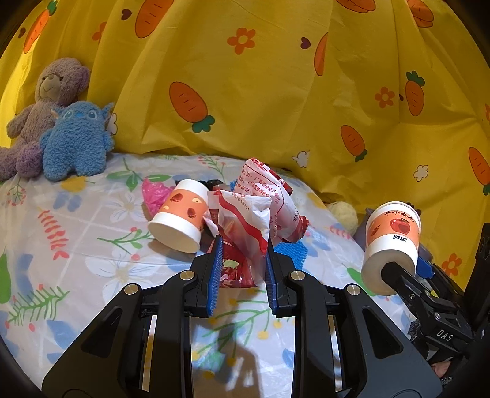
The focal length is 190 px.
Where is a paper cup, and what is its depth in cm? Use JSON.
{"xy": [177, 224], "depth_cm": 19.6}
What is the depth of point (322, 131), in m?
0.536
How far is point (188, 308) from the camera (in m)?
0.061
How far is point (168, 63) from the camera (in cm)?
32.1
